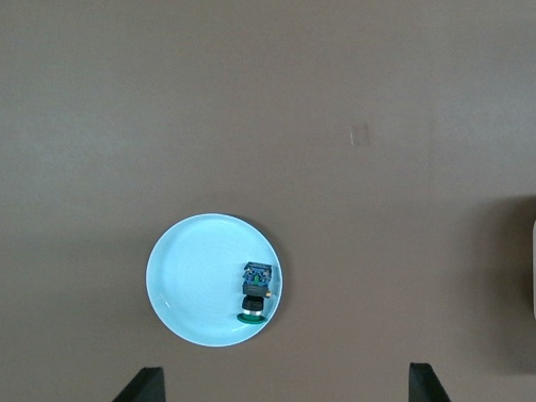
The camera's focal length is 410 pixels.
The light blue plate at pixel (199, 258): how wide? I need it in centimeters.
Looks like 18.5 cm.
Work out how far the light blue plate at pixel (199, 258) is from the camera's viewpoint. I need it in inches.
Somewhere near 22.5 in.
